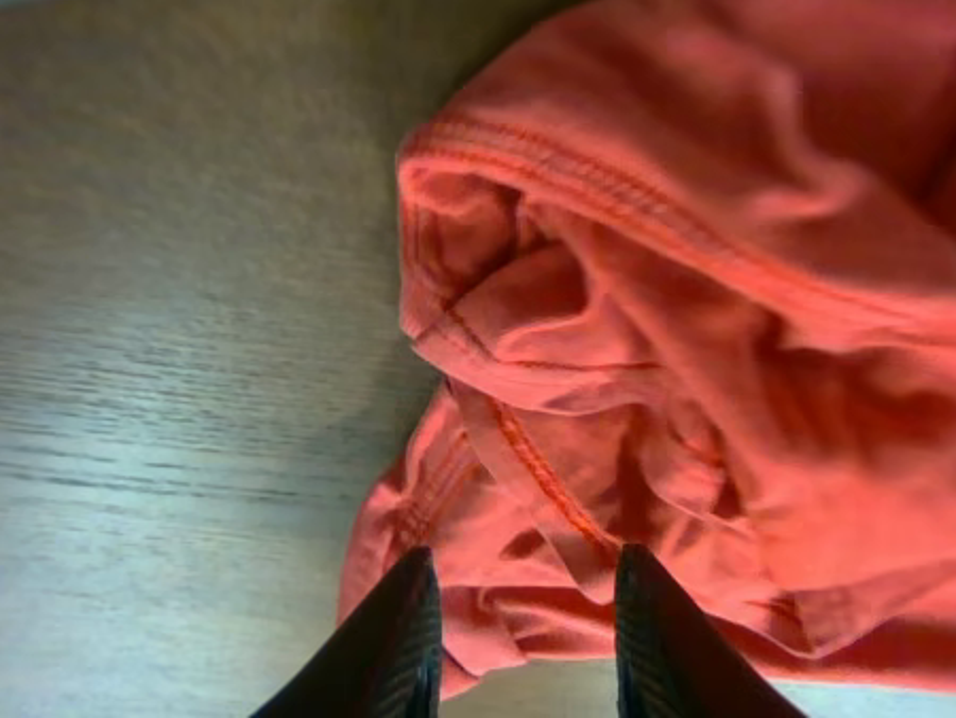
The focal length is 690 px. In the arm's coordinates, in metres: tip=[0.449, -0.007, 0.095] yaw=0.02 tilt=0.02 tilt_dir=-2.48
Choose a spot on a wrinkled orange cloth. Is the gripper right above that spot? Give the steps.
Wrinkled orange cloth: at (808, 196)
Going straight down, the gripper lands at: (533, 353)
Error right in the picture ~ 0.049 m
Error up in the picture ~ 0.040 m
Picture right, in the arm's axes = (cos(yaw), sin(yaw)) = (cos(0.02), sin(0.02)) = (1.000, 0.020)
Picture up, in the arm's axes = (-sin(yaw), cos(yaw)) = (-0.020, 1.000)
Move = error right * picture right + error up * picture up = 0.049 * (1.000, 0.020) + 0.040 * (-0.020, 1.000) = (0.048, 0.041) m
Goal = tip + move = (0.449, -0.007) + (0.048, 0.041) = (0.497, 0.034) m
Distance to move = sqrt(0.048**2 + 0.041**2) = 0.063 m
Lined up (within 0.02 m)? 0.063 >= 0.02, so no
